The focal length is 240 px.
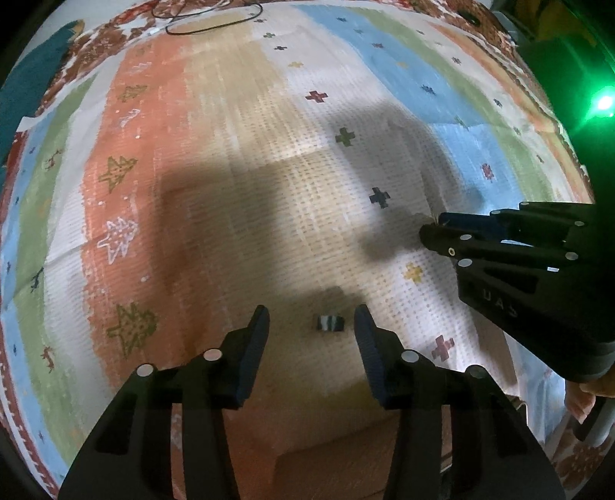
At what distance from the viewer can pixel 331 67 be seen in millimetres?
193

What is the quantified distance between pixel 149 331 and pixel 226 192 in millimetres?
104

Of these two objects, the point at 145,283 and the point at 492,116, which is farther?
the point at 492,116

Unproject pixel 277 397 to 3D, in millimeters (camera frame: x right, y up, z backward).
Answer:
(-20, -84, -119)

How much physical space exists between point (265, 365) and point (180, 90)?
258mm

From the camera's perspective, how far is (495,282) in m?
0.07

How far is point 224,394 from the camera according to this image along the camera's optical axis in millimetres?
61

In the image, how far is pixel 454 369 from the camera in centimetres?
13.1

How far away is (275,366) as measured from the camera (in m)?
0.12

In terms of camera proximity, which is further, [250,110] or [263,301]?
[250,110]

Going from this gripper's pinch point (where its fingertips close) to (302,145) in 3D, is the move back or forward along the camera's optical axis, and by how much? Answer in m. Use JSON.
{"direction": "forward", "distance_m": 0.031}

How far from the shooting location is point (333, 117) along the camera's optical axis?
0.17 meters

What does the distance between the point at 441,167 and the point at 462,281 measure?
0.12 m

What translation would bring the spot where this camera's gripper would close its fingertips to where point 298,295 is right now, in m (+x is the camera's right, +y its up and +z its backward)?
(-0.008, 0.010, -0.006)

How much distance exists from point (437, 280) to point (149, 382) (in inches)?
6.63

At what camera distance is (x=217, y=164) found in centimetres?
15.3

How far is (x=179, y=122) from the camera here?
160 millimetres

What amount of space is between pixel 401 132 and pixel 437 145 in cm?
3.5

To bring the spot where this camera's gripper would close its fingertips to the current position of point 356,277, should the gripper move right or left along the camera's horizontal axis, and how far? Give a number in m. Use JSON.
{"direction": "right", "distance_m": 0.028}

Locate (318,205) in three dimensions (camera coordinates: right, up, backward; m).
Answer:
(0.004, 0.031, -0.151)

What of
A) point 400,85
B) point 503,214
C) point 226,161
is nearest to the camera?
point 503,214

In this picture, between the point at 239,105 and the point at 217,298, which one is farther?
the point at 239,105

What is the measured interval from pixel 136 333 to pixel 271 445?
0.361 feet

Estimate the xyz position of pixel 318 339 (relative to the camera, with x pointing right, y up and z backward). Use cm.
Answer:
(0.4, -5.0, -13.1)

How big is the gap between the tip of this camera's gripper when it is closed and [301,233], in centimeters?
5.0

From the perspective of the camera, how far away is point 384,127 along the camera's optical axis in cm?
17.2

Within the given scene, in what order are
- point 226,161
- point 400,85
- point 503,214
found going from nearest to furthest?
1. point 503,214
2. point 226,161
3. point 400,85
